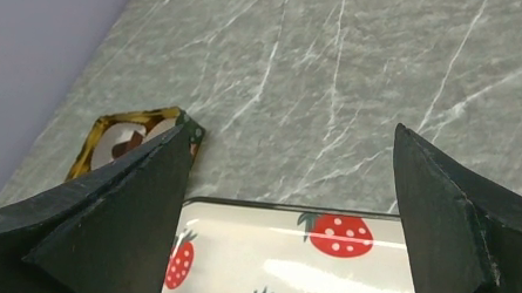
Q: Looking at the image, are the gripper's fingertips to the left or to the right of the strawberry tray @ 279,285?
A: right
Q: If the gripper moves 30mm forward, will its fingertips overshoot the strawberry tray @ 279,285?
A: no
